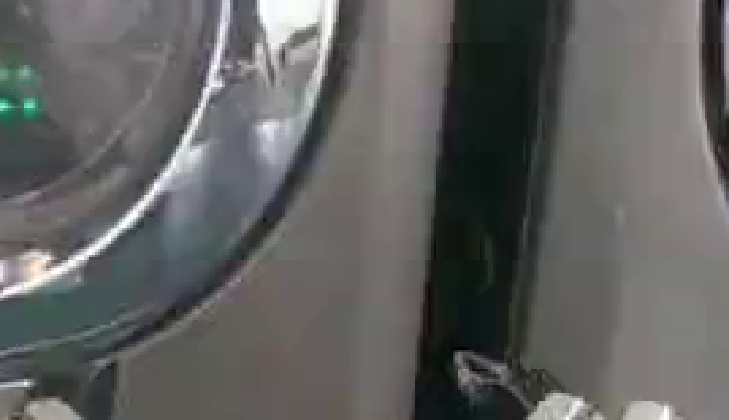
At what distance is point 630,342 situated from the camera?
2.038 feet

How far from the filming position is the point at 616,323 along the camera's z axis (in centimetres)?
62.0

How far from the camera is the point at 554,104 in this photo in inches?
23.14

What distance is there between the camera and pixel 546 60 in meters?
0.59

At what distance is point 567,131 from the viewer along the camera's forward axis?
1.930 ft

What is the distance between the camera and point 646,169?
592 mm

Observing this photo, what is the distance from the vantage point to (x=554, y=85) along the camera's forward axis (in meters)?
0.58
